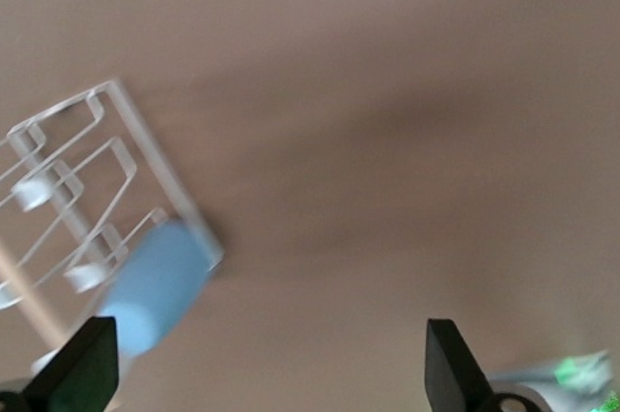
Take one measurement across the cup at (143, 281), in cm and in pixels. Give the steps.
True size ≈ 7.5 cm
Endpoints: (121, 265), (185, 313)
Size in the image = √((185 − 121)² + (313 − 265)²) = 80 px
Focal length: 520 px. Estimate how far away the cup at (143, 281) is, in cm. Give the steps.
Distance = focal length × true size / size in the image = 520 × 7.5 / 80 = 48.8 cm
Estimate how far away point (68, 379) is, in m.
0.12
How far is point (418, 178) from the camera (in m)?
0.52
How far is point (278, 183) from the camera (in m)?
0.54
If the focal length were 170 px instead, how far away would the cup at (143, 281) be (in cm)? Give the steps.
Distance = focal length × true size / size in the image = 170 × 7.5 / 80 = 15.9 cm
